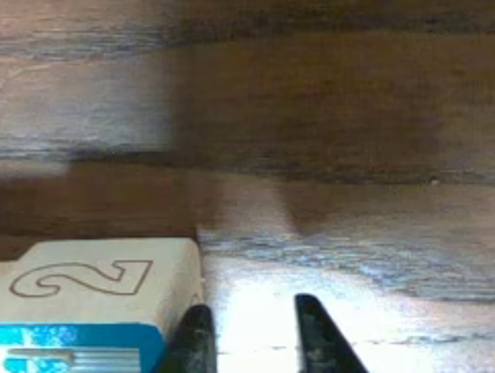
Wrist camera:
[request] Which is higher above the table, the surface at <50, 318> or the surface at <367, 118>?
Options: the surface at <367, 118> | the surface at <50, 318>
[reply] the surface at <50, 318>
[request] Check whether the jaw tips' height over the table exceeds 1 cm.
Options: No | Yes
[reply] Yes
